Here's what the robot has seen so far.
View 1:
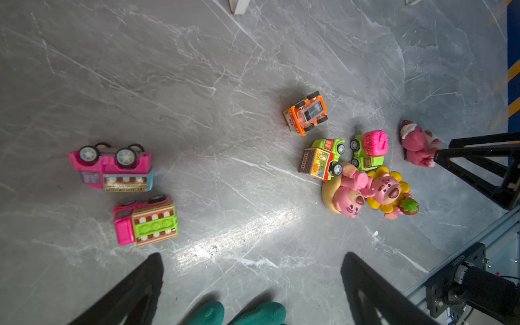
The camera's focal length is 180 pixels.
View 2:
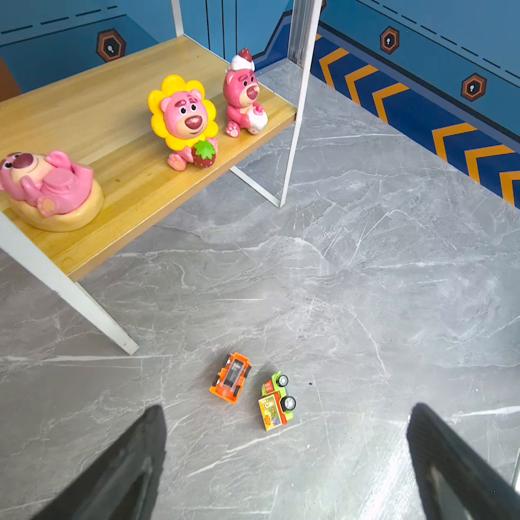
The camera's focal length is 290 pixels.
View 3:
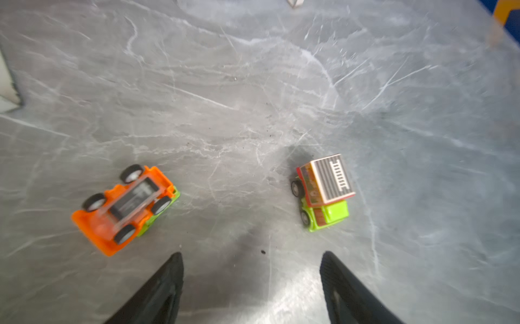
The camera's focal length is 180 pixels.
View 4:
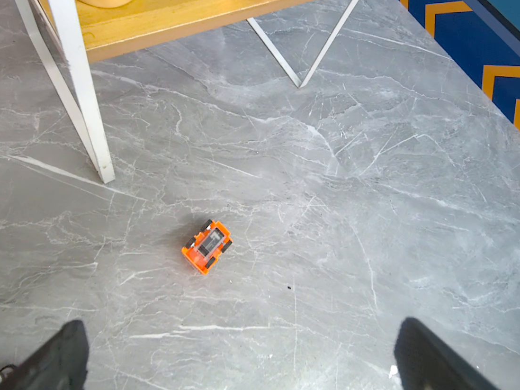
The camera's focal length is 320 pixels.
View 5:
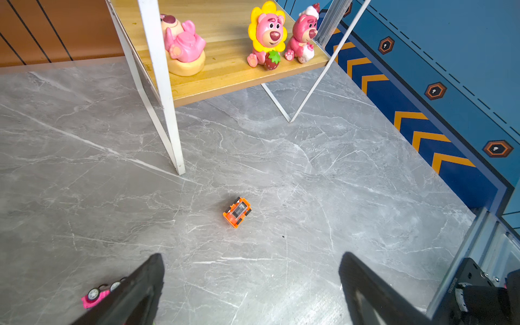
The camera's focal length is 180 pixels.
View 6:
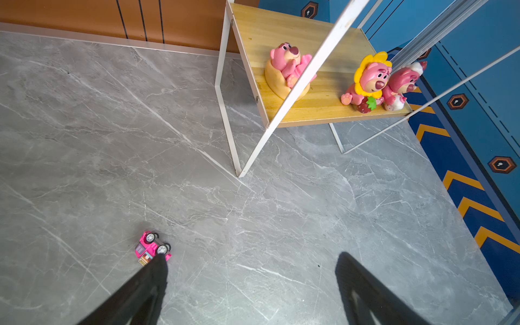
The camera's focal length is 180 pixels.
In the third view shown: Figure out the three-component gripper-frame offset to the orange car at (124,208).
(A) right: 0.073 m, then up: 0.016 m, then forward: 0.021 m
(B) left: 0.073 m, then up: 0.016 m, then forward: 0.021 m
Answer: (B)
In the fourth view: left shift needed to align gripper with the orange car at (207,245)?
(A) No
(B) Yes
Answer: (B)
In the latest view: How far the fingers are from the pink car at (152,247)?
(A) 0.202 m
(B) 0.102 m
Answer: (A)
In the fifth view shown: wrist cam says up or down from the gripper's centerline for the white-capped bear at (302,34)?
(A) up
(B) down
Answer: (A)
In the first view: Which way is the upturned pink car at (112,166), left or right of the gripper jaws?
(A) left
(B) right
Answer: (A)
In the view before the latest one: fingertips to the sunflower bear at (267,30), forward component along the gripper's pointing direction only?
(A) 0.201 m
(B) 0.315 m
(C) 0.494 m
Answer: (A)
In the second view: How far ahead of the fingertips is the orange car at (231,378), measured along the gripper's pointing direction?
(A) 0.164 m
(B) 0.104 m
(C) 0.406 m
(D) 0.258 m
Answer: (A)
